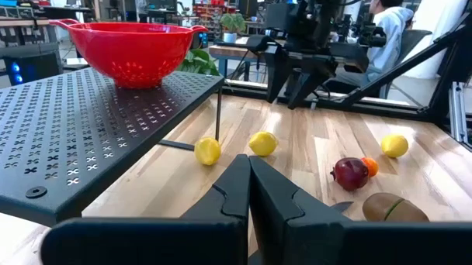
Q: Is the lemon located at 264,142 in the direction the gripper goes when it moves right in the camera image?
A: yes
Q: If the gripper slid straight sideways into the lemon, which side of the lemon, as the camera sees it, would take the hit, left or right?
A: left
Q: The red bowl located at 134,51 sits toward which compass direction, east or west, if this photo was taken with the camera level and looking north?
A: west
